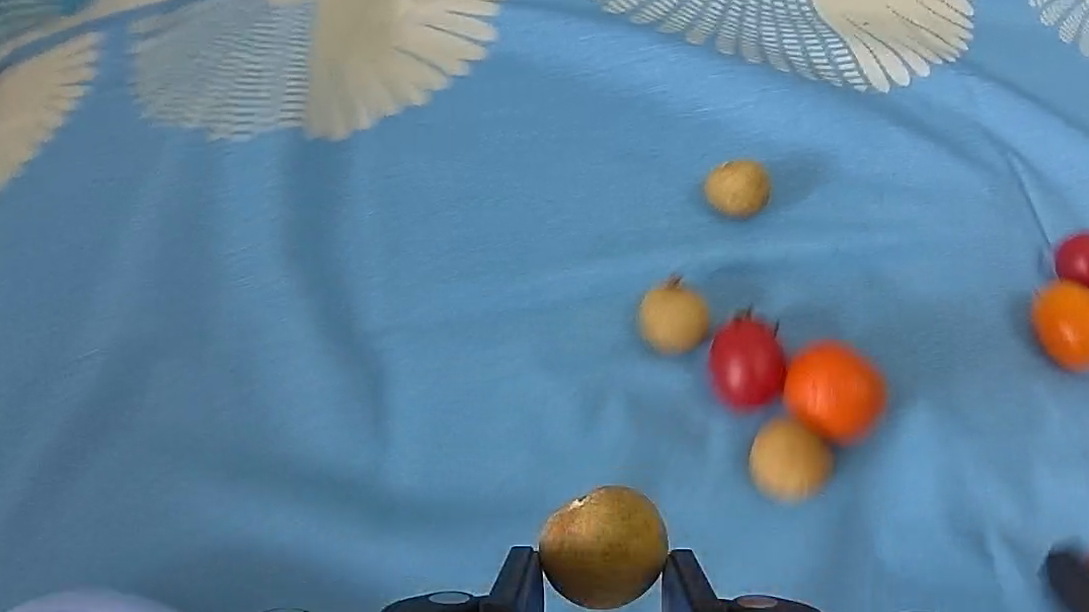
[request] Which of the small yellow-brown fruit at <602, 550> or the orange at <832, 390> could the wrist camera touch with a longer straight move?
A. the small yellow-brown fruit
B. the orange
[reply] B
[request] Quick one: tapping the small yellow-brown fruit at <602, 550> to move it farther from the orange at <832, 390>. right or left side, as seen in the image?
A. left
B. right
[reply] B
[request] Sorting objects by depth in ascending order, with depth measured from the camera, which comes last, the small yellow-brown fruit at <602, 550> or the orange at <832, 390>?
A. the orange
B. the small yellow-brown fruit
[reply] A
[request] If objects are stored in an array ordered by image column, with index 0 at the left, which gets the last index: the orange at <832, 390> or the small yellow-brown fruit at <602, 550>?
A. the orange
B. the small yellow-brown fruit
[reply] A
